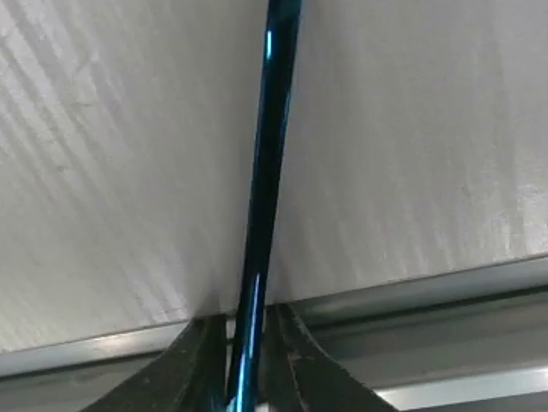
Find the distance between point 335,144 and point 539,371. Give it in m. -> Close to 0.071 m.
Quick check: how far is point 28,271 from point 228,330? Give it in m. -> About 0.044 m apart.
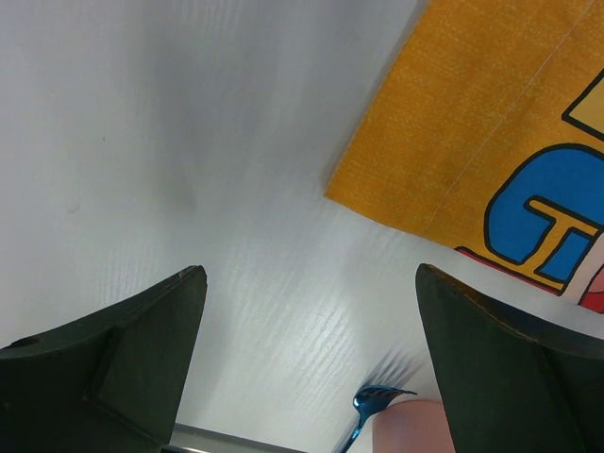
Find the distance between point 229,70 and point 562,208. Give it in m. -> Close to 0.152 m.
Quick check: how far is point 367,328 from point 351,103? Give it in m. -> About 0.124 m apart.
